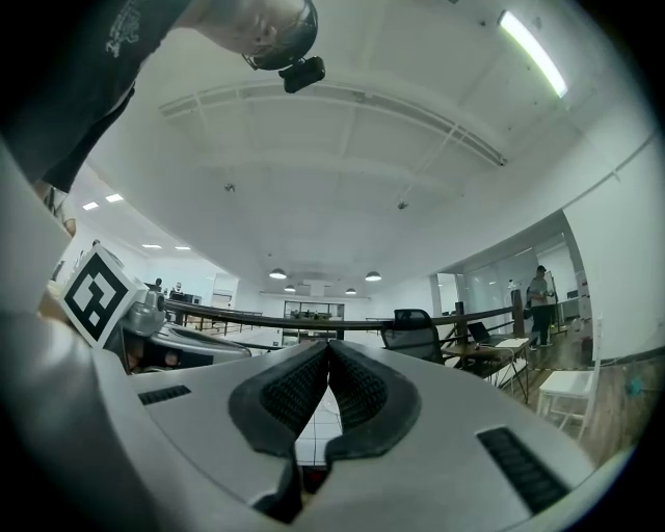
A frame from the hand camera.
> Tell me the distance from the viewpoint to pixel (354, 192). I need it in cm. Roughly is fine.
The estimated depth of pixel (354, 192) from the camera is 312 centimeters.
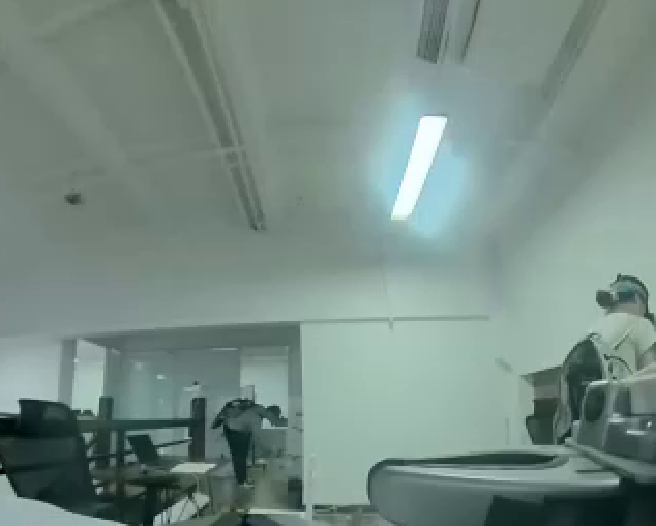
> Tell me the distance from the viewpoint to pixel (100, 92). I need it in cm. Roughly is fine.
The estimated depth of pixel (100, 92) from the camera is 213 centimeters.
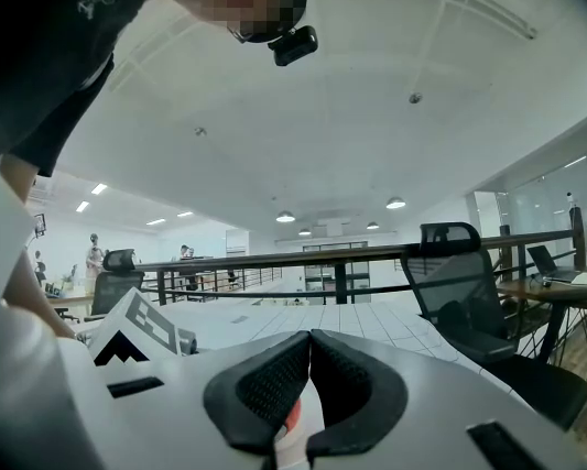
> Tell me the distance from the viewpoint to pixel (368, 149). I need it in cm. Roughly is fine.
The estimated depth of pixel (368, 149) from the camera is 328 centimeters.
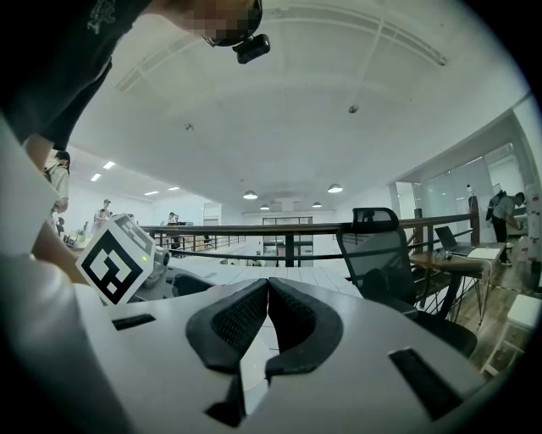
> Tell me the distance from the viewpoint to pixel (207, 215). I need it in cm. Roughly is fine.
The estimated depth of pixel (207, 215) from the camera is 560 centimeters.
